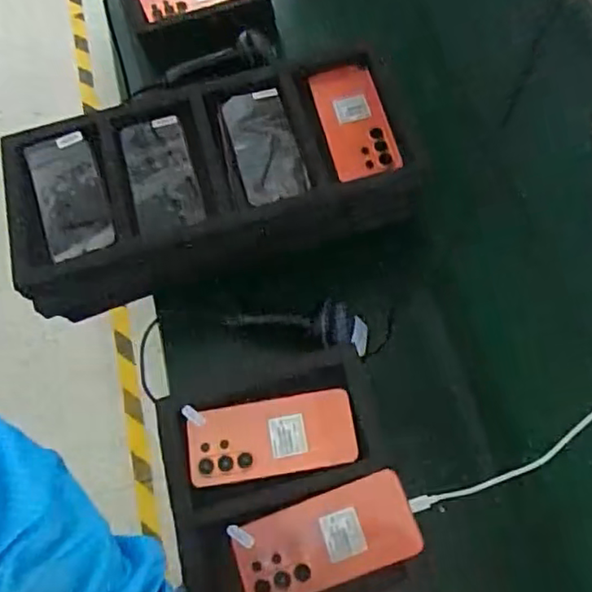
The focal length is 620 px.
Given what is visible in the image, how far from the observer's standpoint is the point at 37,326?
1666mm

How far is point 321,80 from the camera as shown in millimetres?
771

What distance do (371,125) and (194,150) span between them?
8.61 inches

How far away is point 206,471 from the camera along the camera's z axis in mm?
631

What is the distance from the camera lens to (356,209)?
0.707m

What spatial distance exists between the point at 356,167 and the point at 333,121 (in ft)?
0.240

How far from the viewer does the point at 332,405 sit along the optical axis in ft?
2.115

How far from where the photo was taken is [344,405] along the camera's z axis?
0.644 metres

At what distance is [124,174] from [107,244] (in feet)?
0.337

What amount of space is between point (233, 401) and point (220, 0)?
680 millimetres

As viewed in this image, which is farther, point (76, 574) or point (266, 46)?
point (266, 46)

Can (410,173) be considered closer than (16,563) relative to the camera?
No

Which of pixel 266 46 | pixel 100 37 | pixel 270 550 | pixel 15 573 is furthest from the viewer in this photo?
pixel 100 37

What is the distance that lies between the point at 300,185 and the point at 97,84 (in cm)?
147.1

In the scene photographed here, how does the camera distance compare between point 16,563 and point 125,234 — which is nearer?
point 16,563

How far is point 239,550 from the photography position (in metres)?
0.593

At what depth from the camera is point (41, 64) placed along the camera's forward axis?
1947mm

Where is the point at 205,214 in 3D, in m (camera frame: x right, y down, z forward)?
(-0.103, -0.093, 0.713)

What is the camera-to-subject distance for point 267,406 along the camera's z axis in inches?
25.60

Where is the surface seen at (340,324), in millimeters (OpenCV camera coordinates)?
(54, 34, 752)

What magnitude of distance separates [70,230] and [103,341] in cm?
103.0

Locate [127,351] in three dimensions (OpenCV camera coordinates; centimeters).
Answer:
(-41.5, 13.6, 154.4)

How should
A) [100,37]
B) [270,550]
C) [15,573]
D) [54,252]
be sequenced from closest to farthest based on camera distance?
[15,573], [270,550], [54,252], [100,37]
